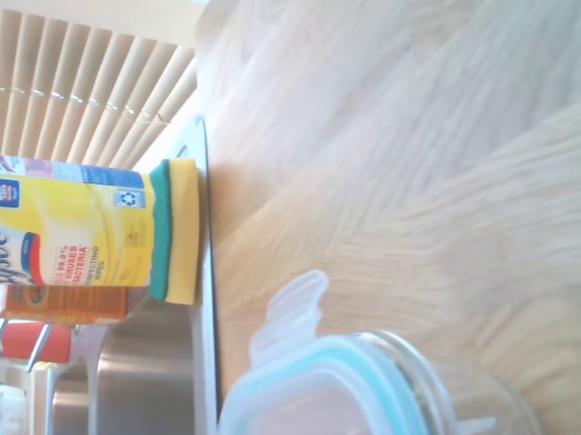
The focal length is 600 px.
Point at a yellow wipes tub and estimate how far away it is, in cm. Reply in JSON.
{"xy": [21, 222], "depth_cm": 46.9}
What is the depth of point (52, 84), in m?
0.647
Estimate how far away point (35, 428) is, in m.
1.174
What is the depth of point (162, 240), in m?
0.438
